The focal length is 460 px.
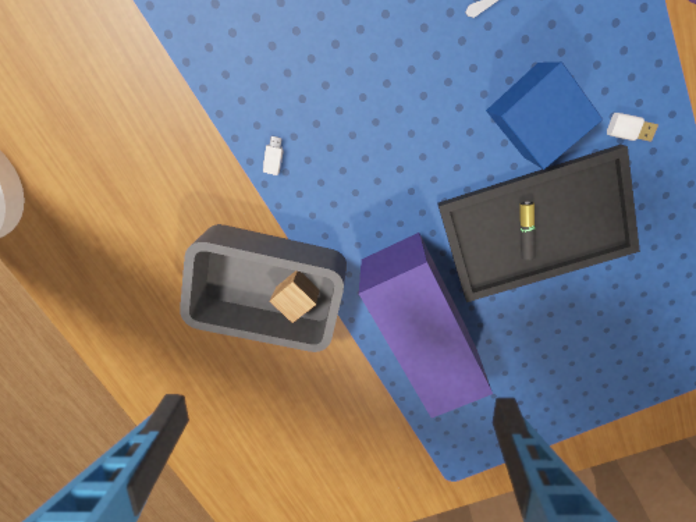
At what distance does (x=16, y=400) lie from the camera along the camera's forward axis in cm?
124.7

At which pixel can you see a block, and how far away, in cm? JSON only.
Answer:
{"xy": [544, 113], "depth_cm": 27.1}

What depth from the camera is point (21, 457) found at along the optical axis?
1324mm

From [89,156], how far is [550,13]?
0.34 m

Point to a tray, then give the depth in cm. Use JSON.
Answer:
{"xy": [249, 287], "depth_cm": 37.7}

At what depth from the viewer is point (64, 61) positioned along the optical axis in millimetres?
325

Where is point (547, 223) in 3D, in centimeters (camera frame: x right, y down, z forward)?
(15.5, -2.9, 34.0)

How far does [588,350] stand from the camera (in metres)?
0.38

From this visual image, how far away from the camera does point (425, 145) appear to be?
1.074ft

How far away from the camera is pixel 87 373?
47.32 inches

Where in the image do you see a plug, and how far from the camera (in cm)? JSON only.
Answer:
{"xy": [273, 156], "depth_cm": 33.0}

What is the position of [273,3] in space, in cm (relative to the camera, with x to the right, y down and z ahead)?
(-4.6, -16.5, 30.0)

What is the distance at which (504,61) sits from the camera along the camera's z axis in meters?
0.30

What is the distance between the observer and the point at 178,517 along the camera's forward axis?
1389 millimetres

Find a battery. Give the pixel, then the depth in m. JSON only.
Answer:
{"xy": [526, 230], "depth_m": 0.333}
